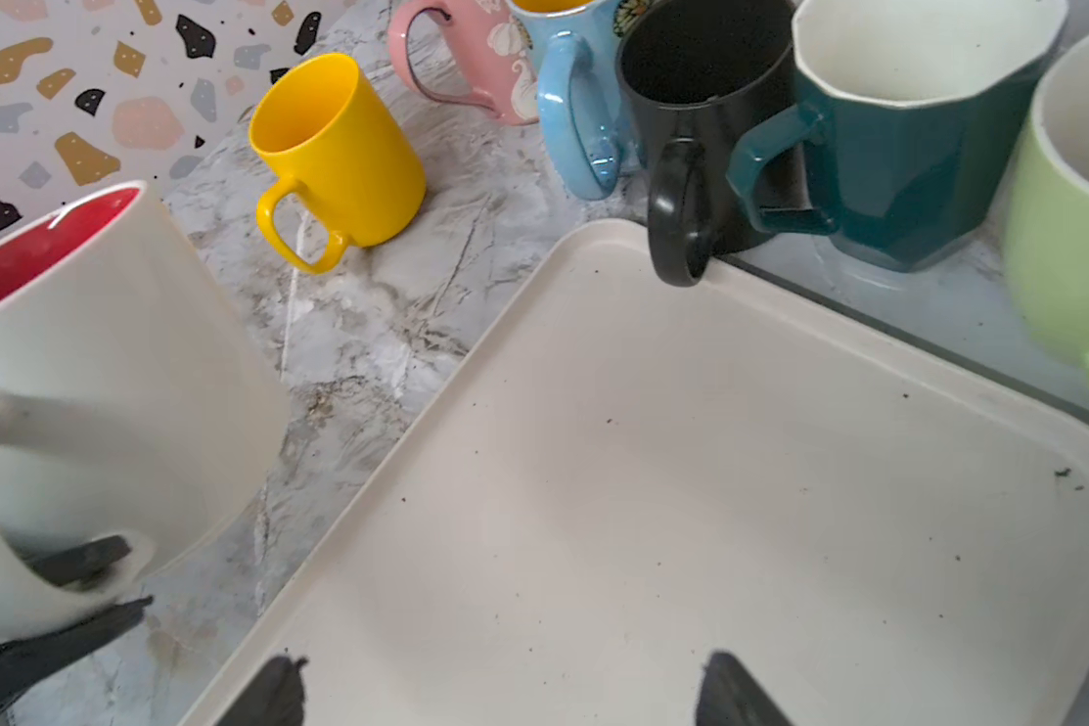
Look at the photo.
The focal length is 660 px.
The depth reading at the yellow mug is 39 cm.
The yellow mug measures 10 cm across.
